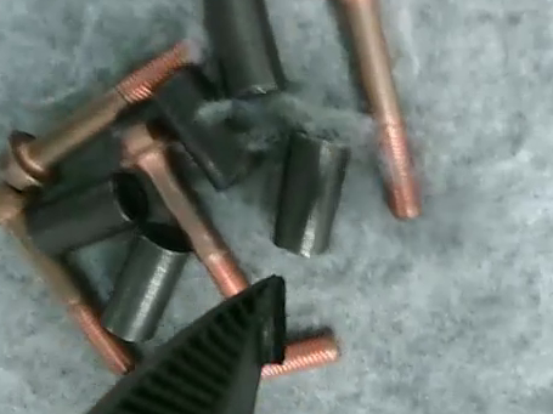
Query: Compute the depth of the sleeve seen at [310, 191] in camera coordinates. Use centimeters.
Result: 15.3cm
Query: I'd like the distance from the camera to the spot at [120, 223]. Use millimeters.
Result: 170mm
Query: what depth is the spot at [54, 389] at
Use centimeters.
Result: 20.2cm
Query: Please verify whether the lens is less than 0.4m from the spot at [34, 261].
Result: yes
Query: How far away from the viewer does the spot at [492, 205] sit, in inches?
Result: 6.0in
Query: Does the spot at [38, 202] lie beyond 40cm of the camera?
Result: no
